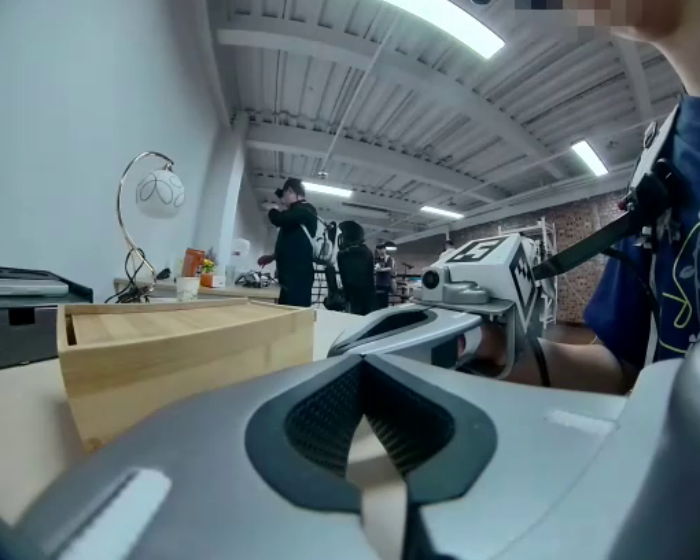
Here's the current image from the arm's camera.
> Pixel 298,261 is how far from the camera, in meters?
1.450 meters
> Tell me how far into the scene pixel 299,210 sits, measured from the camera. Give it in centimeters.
140.1 centimeters
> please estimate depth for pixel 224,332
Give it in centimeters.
18.6 centimeters
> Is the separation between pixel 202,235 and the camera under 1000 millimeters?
no
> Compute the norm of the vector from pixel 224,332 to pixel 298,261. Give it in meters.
1.300 meters
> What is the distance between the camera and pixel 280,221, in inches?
55.4 inches
